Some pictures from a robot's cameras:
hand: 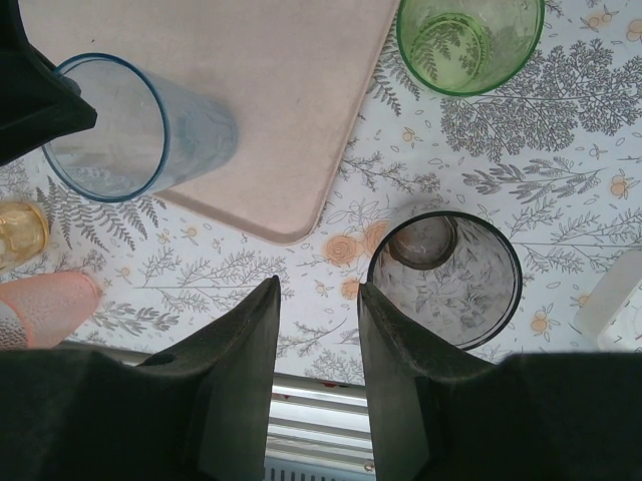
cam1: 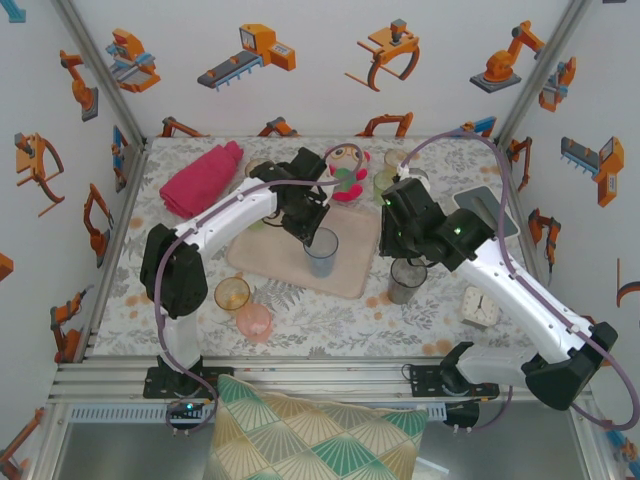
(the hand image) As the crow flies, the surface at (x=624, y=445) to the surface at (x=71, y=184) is 11 inches.
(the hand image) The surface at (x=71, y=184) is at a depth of 9 inches.
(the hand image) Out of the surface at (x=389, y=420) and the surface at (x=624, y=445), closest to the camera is the surface at (x=624, y=445).
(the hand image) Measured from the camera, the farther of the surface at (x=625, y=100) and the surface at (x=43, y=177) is the surface at (x=43, y=177).
